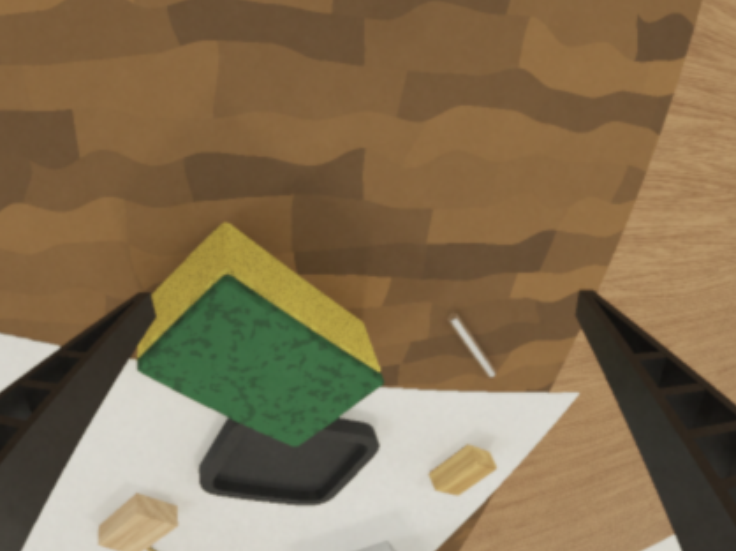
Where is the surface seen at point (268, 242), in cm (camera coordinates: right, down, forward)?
(-4.1, -1.3, 21.0)

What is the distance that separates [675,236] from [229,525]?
158.2cm

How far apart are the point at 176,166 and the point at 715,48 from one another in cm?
143.1

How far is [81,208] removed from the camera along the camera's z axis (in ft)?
0.590

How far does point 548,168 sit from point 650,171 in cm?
127.4

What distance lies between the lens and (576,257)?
10.31 inches

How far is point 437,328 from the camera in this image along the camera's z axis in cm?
26.6

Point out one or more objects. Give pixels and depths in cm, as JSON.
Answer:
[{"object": "block", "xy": [462, 470], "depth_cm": 33.9}, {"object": "sponge", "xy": [256, 342], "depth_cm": 18.7}, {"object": "tray", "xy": [286, 465], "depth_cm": 30.5}]

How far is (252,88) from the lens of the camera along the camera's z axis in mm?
170

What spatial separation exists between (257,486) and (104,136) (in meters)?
0.236

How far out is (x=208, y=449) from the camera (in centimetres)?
28.3

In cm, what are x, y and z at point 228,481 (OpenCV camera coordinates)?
(-8.9, 12.9, 30.3)

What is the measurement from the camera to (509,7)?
17.1 centimetres

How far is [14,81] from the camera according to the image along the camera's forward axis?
0.144 m

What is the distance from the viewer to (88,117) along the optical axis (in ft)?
0.525
